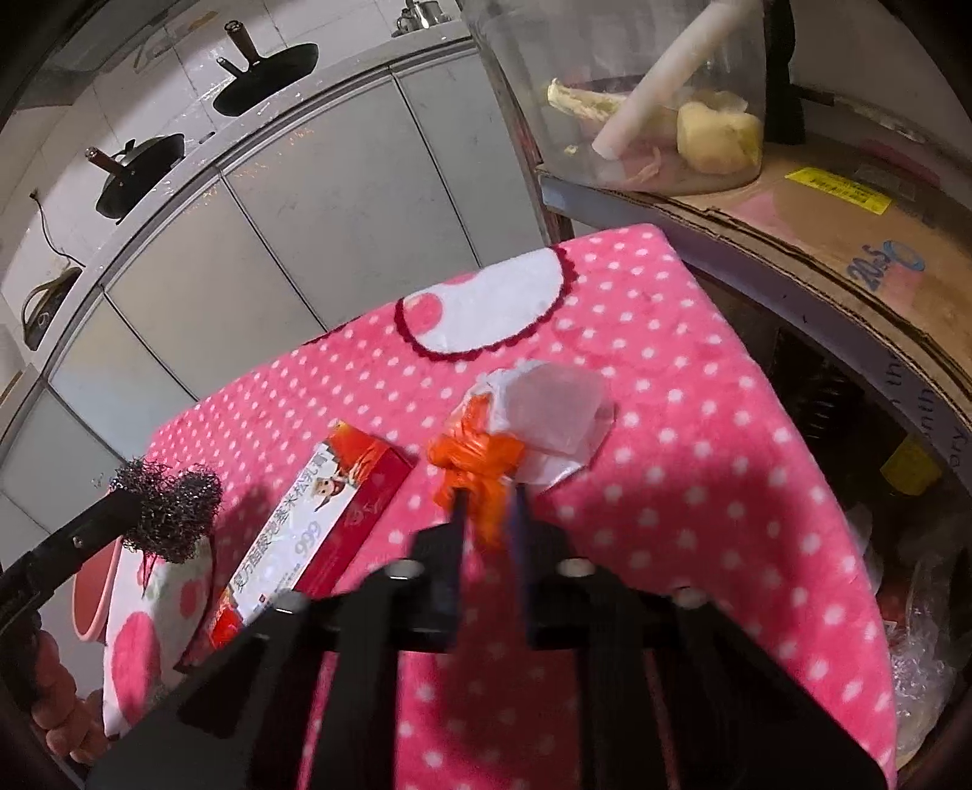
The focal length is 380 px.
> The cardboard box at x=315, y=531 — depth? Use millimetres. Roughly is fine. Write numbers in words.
one hundred thirty-six millimetres
